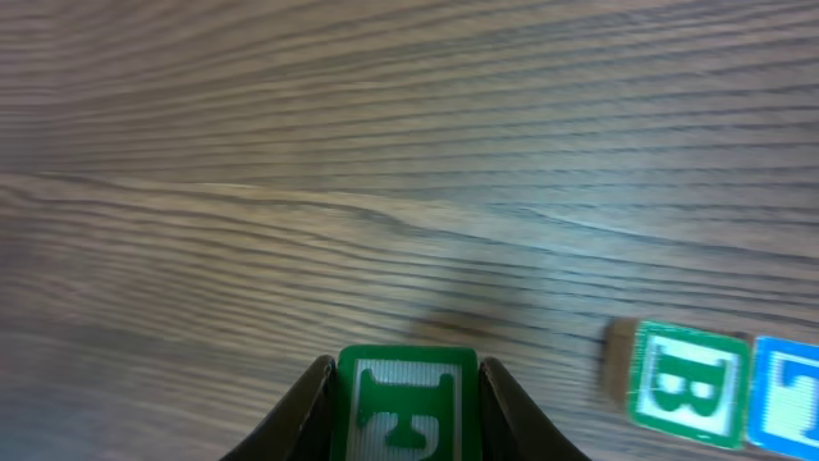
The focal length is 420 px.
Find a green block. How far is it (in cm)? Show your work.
Location: (407, 386)
Endpoints: (338, 403), (477, 403)
Apparent span = 477 - 338 = 139 px
True span ~ 2.8 cm
Distance = focal length * true span / apparent span = 420 * 2.8 / 139 = 8.5 cm
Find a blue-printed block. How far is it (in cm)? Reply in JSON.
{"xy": [783, 421], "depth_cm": 11.0}
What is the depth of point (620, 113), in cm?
16.5
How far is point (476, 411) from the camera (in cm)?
8.3
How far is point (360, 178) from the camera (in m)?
0.182
